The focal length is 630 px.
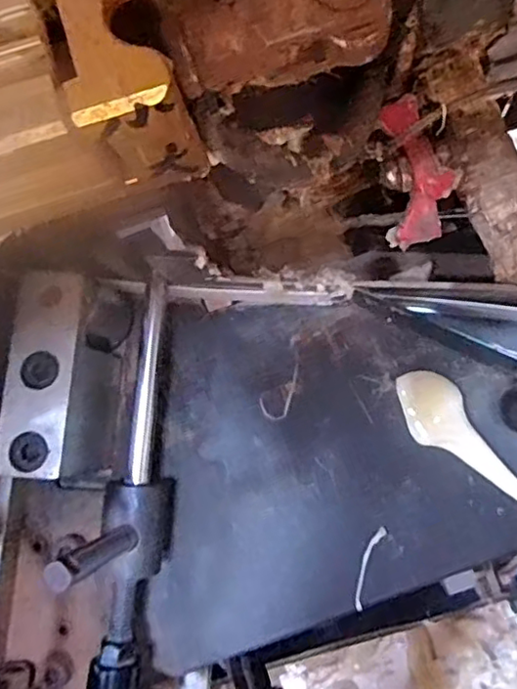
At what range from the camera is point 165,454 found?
302 mm

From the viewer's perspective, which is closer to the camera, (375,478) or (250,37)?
(250,37)

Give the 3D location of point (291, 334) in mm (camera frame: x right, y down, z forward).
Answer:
(17, -5, 302)

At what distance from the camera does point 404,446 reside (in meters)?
0.29

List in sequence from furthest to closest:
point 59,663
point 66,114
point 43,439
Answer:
point 59,663 > point 43,439 > point 66,114

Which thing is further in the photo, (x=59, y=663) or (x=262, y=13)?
(x=59, y=663)

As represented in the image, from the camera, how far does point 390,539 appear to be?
0.29m

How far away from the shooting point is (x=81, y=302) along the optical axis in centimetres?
25.7

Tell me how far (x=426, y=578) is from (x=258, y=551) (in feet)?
0.25

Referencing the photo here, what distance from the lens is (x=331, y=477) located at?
293 millimetres

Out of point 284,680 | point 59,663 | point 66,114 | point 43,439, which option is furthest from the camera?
point 284,680

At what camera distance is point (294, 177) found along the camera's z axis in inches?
7.24

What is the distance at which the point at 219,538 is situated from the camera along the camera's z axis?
0.29 meters

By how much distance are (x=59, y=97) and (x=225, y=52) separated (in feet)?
0.14

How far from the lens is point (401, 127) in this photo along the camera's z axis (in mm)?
207

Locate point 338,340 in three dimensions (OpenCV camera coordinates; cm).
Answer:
(3.9, -0.3, 29.9)

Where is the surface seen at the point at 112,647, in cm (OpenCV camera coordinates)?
(-5.5, 11.7, 26.5)

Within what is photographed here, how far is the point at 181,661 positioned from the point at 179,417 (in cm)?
10.3

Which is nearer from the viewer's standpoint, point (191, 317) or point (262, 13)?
point (262, 13)

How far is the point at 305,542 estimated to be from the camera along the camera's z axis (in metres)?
0.29

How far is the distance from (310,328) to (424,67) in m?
0.13

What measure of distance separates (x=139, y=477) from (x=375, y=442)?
0.10m

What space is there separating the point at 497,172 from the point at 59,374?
0.18m
